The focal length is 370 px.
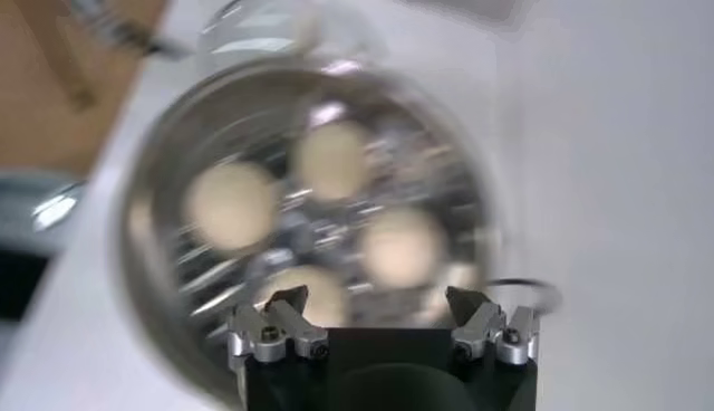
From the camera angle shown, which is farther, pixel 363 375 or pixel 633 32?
pixel 633 32

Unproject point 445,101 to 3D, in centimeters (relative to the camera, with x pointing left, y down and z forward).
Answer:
(-14.1, -17.6, 60.7)

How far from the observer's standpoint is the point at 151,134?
270mm

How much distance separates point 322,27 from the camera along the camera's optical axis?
0.597m

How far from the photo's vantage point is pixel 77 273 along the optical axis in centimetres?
41.9

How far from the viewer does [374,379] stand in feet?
0.431

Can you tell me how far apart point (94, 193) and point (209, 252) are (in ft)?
0.817

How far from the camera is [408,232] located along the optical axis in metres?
0.333

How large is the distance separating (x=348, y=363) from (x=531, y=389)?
7.0 centimetres

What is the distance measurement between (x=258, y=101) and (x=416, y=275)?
0.216 m

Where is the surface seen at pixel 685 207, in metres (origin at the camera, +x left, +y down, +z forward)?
(-0.549, 0.000, 0.613)

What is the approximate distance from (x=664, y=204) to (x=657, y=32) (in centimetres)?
38.2

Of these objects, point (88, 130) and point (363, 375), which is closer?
point (363, 375)

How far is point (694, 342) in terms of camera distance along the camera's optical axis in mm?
532

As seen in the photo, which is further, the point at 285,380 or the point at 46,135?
the point at 46,135

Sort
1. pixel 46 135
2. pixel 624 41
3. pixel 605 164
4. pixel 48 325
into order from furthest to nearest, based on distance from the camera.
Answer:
pixel 46 135 > pixel 624 41 > pixel 605 164 > pixel 48 325

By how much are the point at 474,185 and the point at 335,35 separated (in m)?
0.413

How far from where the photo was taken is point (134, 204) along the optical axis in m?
0.259

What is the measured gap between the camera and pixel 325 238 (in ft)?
1.098

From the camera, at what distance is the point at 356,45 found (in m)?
0.602

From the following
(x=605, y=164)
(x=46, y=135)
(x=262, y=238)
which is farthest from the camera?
(x=46, y=135)

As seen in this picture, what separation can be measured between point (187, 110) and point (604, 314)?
588mm

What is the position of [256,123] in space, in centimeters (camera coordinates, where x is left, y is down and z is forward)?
(10.0, -7.9, 34.6)
